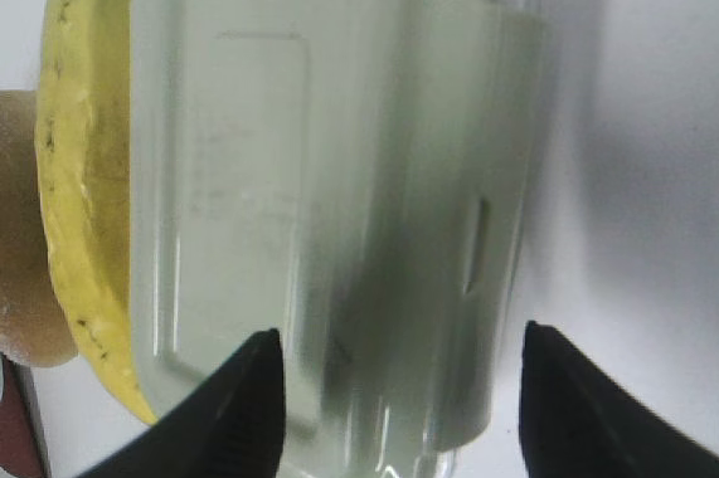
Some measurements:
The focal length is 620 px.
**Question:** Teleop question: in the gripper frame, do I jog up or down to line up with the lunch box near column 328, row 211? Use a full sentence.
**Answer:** To aim directly at the lunch box near column 328, row 211, the end effector must shift, in its own frame, up.

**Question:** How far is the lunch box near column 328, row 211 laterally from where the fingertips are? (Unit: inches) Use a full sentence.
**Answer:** The sideways correction needed to align the end effector with the lunch box near column 328, row 211 is 0.6 in left.

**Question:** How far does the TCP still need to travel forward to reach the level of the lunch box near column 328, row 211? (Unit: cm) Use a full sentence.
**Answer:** In the gripper's forward direction, the gap from the tips to the lunch box near column 328, row 211 measures 2.1 cm.

